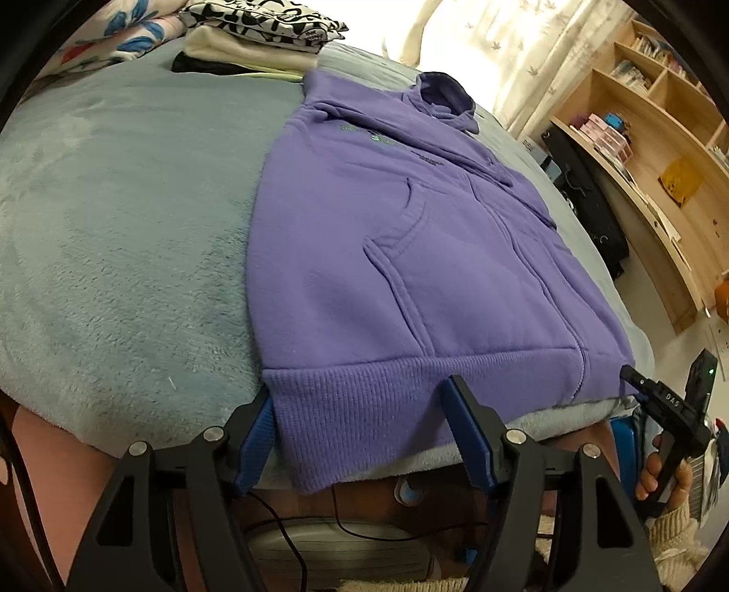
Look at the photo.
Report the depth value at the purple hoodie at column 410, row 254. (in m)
0.157 m
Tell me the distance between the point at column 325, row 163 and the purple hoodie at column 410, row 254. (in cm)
11.7 cm
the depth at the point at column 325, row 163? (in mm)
207 mm
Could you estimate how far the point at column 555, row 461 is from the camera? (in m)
0.060 m
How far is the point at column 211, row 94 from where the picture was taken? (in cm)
23.7 cm
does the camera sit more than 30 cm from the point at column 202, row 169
No
